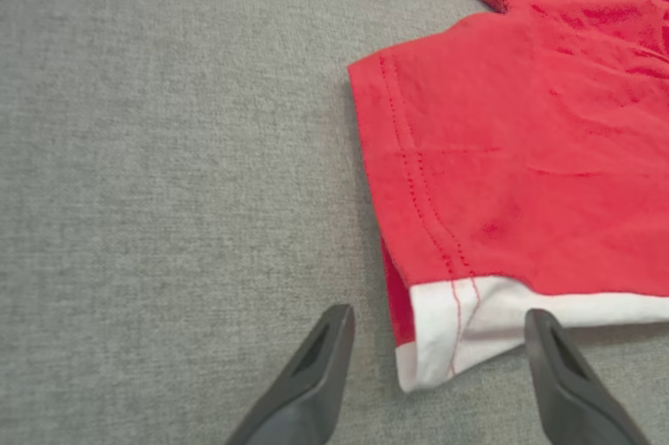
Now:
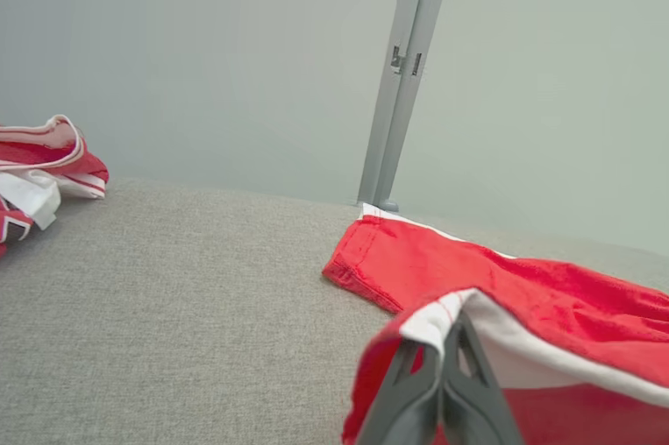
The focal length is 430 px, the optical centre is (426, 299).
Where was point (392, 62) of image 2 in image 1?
out of view
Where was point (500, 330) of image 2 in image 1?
moved
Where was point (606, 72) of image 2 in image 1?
out of view
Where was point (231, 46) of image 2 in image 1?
out of view
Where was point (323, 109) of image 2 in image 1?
out of view
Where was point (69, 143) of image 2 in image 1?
out of view
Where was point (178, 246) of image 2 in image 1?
out of view
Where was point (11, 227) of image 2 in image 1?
out of view
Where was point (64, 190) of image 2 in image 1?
out of view
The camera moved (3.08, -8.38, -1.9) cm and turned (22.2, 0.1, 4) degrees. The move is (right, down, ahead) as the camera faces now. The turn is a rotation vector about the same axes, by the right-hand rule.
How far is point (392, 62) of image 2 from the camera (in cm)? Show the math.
Same point in image 1: out of view, so can't triangulate
Estimated depth ≈ 64.8 cm
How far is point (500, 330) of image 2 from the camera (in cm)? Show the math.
Same point in image 1: it moved, so can't triangulate
Estimated depth ≈ 10.6 cm
